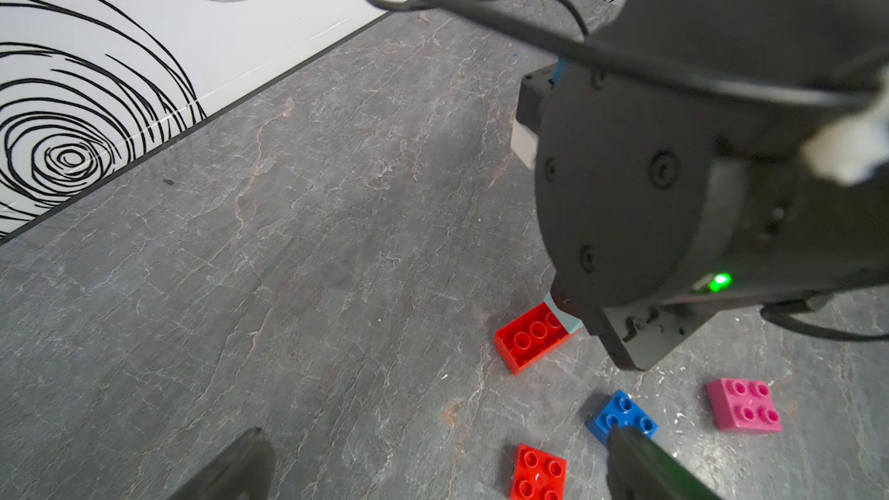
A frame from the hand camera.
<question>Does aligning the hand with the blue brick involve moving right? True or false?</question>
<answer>True.</answer>
